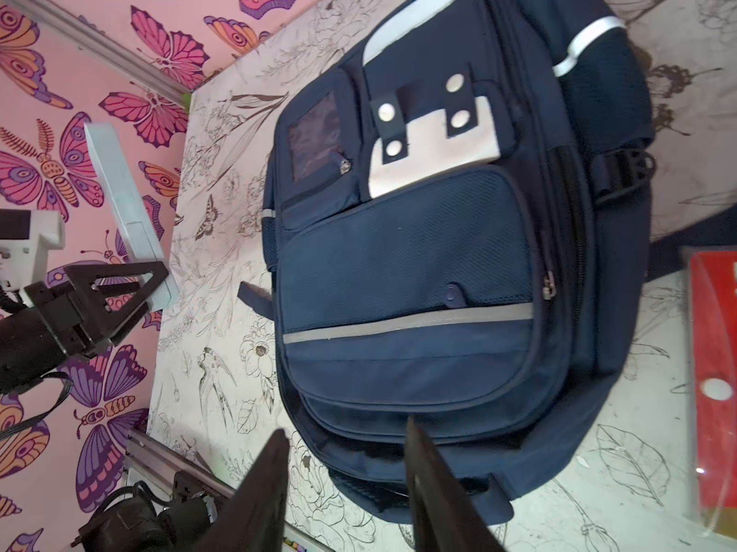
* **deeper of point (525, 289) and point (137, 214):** Point (137, 214)
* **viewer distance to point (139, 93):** 26.1 inches
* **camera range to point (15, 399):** 19.0 inches
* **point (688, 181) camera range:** 9.4 inches
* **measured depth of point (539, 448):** 7.5 inches
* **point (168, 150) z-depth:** 28.0 inches
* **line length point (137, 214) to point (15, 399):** 18.4 inches
